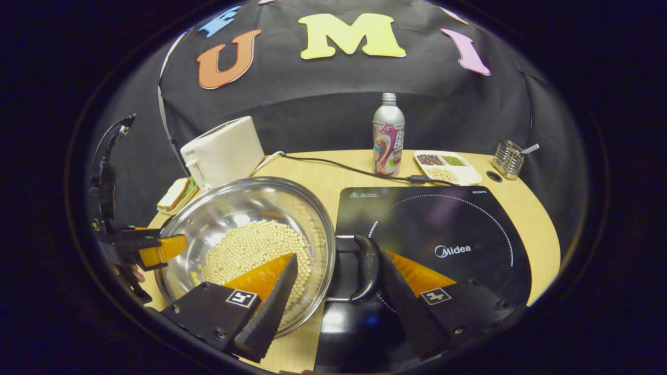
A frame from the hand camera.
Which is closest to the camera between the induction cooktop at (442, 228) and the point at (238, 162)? the induction cooktop at (442, 228)
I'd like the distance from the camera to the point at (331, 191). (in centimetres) 34.3 centimetres
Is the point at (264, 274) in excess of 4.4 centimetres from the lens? yep
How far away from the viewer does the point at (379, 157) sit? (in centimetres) 35.0 centimetres
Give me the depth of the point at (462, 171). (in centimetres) 31.9 centimetres
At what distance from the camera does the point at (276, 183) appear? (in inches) 9.7 inches
